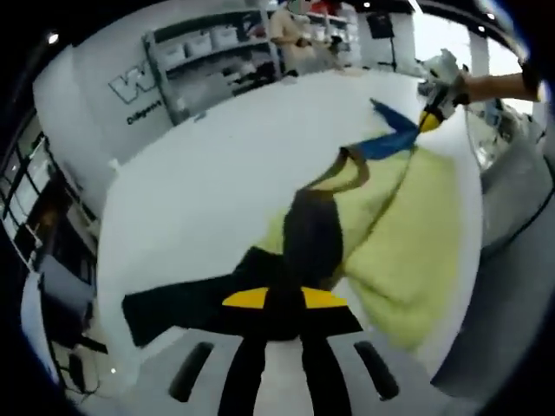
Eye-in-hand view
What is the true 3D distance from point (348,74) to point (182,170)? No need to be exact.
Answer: 1.33 m.
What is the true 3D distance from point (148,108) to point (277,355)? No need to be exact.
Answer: 2.77 m.
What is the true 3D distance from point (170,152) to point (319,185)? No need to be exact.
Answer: 0.56 m.
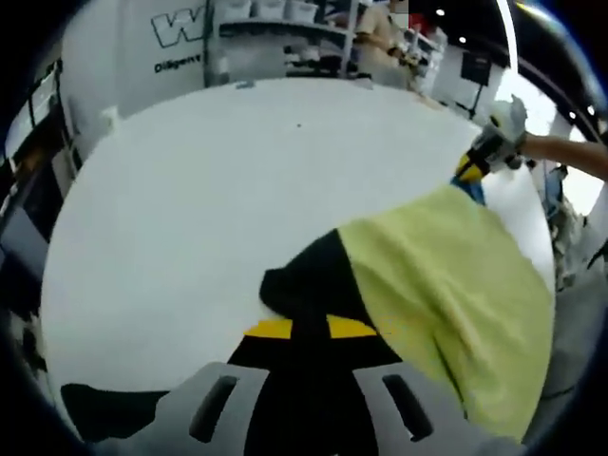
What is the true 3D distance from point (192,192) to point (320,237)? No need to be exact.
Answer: 0.15 m.
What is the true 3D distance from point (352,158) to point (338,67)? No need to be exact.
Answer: 2.45 m.
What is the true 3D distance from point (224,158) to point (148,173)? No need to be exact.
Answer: 0.12 m.
